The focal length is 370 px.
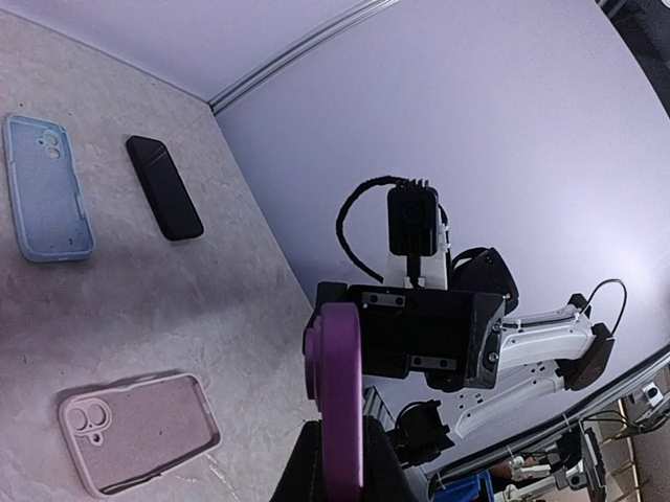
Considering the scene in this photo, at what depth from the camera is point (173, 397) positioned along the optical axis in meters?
0.292

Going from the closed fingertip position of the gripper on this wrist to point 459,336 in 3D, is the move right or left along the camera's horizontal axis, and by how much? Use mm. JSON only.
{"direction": "right", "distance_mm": 88}

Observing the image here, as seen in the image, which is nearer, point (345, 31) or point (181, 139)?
point (181, 139)

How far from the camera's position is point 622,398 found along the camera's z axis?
0.623m

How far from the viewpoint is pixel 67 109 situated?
31.8 cm

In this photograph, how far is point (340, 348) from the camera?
7.0 centimetres

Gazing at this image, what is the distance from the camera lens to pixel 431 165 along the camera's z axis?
71.1 cm

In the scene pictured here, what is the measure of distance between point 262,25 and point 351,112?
0.260 m

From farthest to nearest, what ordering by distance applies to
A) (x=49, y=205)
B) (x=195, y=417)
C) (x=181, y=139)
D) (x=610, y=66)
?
(x=610, y=66), (x=181, y=139), (x=195, y=417), (x=49, y=205)

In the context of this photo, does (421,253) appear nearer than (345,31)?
Yes

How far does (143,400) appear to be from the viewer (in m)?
0.261

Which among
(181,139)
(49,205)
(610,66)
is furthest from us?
(610,66)

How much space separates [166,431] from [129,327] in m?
0.096

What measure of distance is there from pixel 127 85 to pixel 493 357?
0.577 metres

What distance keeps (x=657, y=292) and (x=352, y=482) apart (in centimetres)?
89.0

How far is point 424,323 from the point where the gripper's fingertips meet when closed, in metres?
0.177

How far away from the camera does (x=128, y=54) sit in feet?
1.619

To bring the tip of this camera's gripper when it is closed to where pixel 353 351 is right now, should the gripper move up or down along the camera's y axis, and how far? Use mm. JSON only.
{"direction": "up", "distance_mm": 31}

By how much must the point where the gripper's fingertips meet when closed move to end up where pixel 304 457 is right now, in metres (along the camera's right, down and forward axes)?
(-0.008, -0.005, -0.022)

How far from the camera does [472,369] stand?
0.789ft

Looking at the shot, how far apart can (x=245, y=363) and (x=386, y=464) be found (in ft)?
1.264

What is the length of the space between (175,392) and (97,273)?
0.420 ft

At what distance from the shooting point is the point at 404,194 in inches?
9.92

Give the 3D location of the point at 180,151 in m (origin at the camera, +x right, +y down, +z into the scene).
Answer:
(-0.243, -0.157, 0.529)

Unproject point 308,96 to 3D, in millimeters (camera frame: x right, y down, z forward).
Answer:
(-61, -340, 764)

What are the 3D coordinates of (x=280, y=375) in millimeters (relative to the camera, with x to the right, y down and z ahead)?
(-76, 168, 477)

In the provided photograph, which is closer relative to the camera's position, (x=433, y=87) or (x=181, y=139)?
(x=181, y=139)
